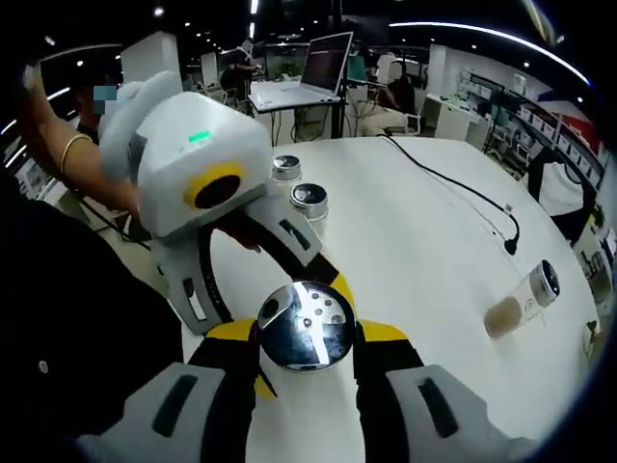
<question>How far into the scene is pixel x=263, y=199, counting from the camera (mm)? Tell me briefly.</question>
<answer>Approximately 140mm.</answer>
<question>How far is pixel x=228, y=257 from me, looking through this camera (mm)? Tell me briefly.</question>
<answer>It's roughly 283mm from the lens.</answer>
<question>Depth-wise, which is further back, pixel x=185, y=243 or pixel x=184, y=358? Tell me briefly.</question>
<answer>I'd go with pixel x=184, y=358.</answer>
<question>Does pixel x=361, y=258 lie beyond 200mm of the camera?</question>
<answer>yes</answer>
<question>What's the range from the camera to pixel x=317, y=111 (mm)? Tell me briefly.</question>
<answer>It's 2147mm away.</answer>
